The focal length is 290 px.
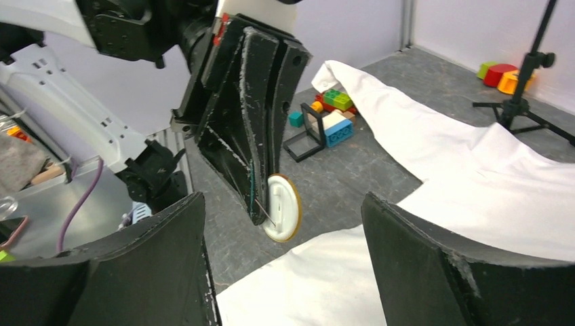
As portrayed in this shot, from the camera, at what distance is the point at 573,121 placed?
20.66 inches

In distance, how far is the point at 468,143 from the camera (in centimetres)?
50.9

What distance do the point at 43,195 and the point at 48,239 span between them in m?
0.168

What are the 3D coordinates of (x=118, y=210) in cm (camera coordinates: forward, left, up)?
(60.9, 35.1, -9.8)

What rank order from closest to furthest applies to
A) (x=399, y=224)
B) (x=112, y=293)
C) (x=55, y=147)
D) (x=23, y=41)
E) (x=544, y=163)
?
(x=112, y=293)
(x=399, y=224)
(x=23, y=41)
(x=544, y=163)
(x=55, y=147)

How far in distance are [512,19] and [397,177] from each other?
43.0cm

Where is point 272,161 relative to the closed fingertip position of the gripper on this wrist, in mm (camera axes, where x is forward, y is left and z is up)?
(50, 8, 19)

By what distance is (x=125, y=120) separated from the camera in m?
0.757

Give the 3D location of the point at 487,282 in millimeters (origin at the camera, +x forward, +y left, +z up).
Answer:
(57, -39, -23)

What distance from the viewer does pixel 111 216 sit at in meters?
0.603

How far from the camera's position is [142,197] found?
50.0 centimetres

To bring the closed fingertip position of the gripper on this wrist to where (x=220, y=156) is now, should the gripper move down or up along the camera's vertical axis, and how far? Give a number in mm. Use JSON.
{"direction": "up", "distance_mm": 22}

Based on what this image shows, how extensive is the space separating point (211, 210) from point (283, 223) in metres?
0.404

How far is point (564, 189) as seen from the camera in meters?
0.398

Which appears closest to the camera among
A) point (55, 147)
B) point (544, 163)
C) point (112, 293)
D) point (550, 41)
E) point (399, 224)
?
point (112, 293)

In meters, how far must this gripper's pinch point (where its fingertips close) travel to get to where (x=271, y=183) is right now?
0.044

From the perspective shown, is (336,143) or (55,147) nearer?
(336,143)

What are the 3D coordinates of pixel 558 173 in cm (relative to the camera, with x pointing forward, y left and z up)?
(43.0, -40.3, -1.4)

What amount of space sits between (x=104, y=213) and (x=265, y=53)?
590mm

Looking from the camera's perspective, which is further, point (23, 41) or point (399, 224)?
point (23, 41)

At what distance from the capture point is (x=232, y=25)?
0.174 meters

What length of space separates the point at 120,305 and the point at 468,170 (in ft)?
1.673

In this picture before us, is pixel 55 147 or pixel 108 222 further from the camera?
pixel 55 147

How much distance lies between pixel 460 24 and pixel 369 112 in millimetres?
362

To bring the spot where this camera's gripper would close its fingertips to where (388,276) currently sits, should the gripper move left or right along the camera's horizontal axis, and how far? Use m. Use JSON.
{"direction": "right", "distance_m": 0.041}

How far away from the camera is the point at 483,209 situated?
1.395ft

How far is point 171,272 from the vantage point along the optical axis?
0.344ft
